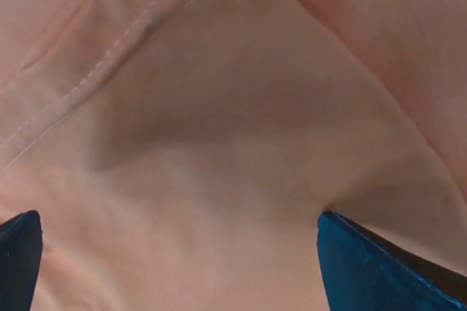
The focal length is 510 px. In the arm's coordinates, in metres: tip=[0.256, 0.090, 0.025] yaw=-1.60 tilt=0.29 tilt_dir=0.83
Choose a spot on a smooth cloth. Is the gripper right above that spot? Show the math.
Smooth cloth: pixel (311, 30)
Spot straight below the gripper: (189, 191)
Gap right in the image ≈ 0.029 m
Gap up in the image ≈ 0.057 m
Image right, in the arm's axes = (cos(yaw), sin(yaw)) = (cos(-1.60), sin(-1.60)) = (-0.029, -1.000)
Image up, in the arm's axes = (-sin(yaw), cos(yaw)) = (1.000, -0.029)
Move = gap right * image right + gap up * image up = 0.029 * (-0.029, -1.000) + 0.057 * (1.000, -0.029) = (0.056, -0.031) m
Target = tip + move = (0.256, 0.090) + (0.056, -0.031) = (0.312, 0.059) m
Distance to move = sqrt(0.056^2 + (-0.031)^2) = 0.064 m
Lined up (within 0.02 m)? 0.064 >= 0.02, so no
